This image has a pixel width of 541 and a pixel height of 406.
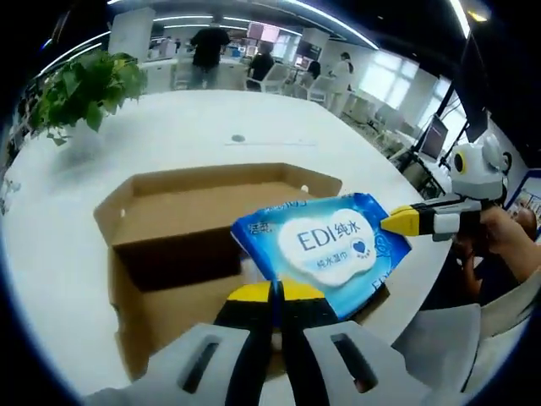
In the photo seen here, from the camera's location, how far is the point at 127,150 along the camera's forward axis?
0.33 metres

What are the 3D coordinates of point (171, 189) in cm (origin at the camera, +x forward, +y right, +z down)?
(26.9, -18.2, -2.1)

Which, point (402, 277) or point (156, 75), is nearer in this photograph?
point (402, 277)

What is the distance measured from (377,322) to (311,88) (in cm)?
323.8

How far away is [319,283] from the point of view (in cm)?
12.0

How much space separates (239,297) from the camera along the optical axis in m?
0.09

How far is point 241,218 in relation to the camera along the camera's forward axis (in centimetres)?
14.3

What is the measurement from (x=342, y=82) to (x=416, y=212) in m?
3.64

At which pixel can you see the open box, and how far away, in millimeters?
[169, 237], 153 millimeters

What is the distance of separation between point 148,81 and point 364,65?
17.193 feet

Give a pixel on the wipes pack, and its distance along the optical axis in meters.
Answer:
(325, 251), 0.139 meters

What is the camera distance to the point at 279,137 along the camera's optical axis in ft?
1.79

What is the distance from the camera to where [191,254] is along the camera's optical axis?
7.14 inches

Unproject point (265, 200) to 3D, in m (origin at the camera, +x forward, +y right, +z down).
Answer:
(0.257, -0.017, -0.001)

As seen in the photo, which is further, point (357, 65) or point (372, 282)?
point (357, 65)

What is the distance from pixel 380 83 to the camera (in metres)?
3.45

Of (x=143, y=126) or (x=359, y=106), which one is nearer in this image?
(x=143, y=126)

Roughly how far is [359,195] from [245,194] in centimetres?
16.9

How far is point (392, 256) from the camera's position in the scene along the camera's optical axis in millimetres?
158
